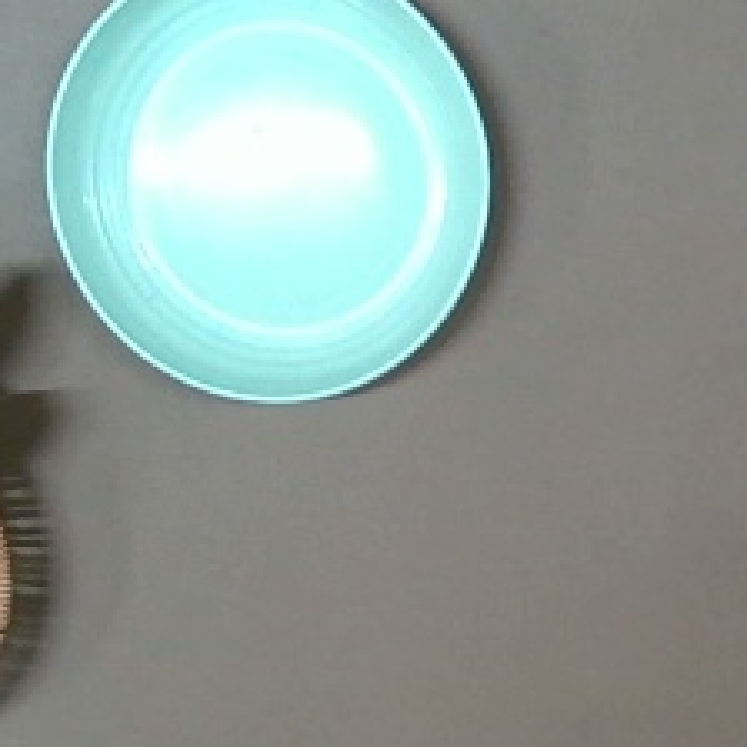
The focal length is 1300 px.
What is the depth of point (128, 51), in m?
0.57
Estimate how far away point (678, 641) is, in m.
0.63
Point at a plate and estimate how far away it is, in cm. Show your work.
Position in the image: (268, 135)
Edge pixels: (48, 173), (488, 173)
Size in pixels = 488 - 48 = 440 px
Actual size ≈ 19.6 cm
Distance = focal length * actual size / size in pixels = 1300 * 19.6 / 440 = 57.9 cm
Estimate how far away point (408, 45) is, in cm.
56.5
